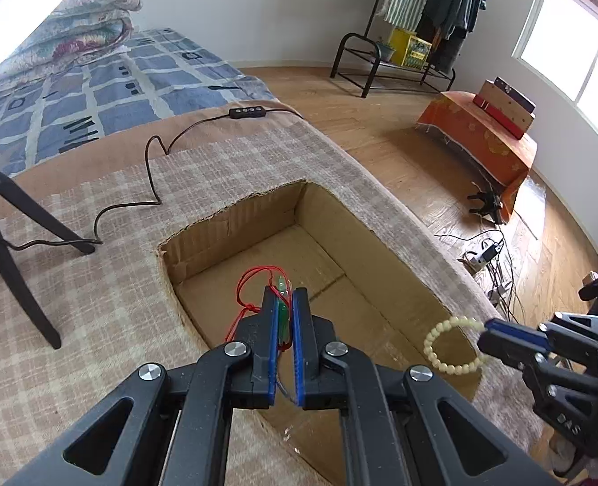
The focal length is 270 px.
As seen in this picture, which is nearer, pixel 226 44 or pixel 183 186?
pixel 183 186

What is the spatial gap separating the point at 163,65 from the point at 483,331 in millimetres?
890

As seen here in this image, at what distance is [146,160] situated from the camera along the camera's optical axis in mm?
321

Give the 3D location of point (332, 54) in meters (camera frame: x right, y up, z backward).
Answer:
(0.281, 1.448, -1.747)

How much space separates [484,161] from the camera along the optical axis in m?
1.199

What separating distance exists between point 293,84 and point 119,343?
5.284 feet

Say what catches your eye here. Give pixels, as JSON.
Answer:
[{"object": "pale bead bracelet", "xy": [453, 344]}, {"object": "green pendant", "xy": [282, 306]}]

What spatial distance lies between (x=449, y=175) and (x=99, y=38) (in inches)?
63.23

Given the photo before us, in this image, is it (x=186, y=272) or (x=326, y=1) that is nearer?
(x=186, y=272)

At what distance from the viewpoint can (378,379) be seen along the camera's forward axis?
0.068 meters

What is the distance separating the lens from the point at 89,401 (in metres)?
0.149

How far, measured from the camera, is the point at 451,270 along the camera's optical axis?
327 millimetres

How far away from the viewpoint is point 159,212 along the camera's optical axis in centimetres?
28.3

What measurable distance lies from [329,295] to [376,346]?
0.069 meters

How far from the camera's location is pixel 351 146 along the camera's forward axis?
3.660ft

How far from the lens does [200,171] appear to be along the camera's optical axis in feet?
1.096

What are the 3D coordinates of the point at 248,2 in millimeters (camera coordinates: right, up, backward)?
(-265, 1366, -1088)

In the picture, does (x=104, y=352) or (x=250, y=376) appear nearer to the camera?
(x=250, y=376)
